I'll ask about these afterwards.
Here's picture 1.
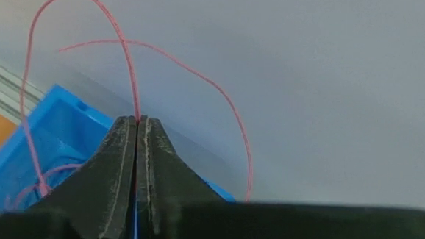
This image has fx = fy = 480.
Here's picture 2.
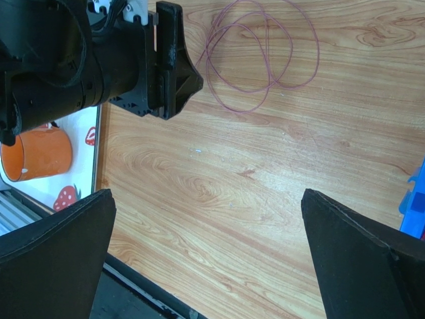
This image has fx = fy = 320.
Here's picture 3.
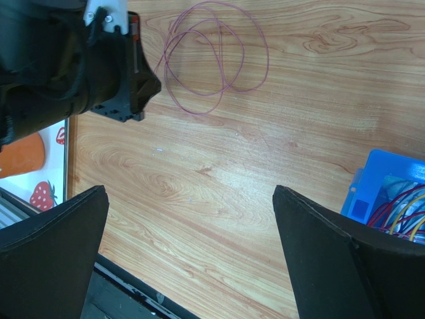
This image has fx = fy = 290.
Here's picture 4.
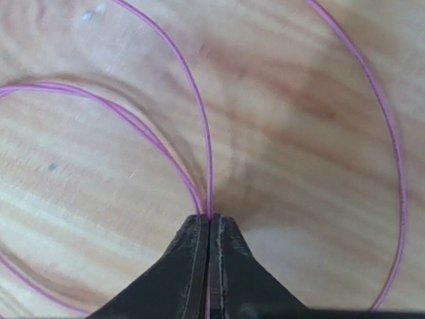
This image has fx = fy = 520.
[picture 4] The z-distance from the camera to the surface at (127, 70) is 5.5 in.
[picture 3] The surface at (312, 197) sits 11.8 in from the camera.
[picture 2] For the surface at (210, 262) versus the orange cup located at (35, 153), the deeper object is the orange cup located at (35, 153).
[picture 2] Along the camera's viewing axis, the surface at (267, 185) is 14.1 in out.
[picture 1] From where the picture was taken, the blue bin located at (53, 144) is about 20.3 in away.
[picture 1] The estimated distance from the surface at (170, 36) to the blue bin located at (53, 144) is 8.5 in.
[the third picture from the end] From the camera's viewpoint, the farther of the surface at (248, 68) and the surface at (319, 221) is the surface at (248, 68).
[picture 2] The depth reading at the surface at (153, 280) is 18.8 in.
